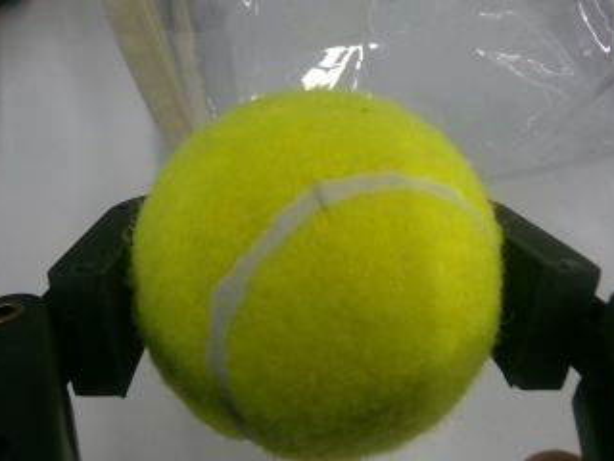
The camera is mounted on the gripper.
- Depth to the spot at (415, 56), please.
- The spot at (415, 56) sits about 25.3cm away.
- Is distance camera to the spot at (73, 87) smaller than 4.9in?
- no
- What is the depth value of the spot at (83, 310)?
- Roughly 7.0cm from the viewpoint.
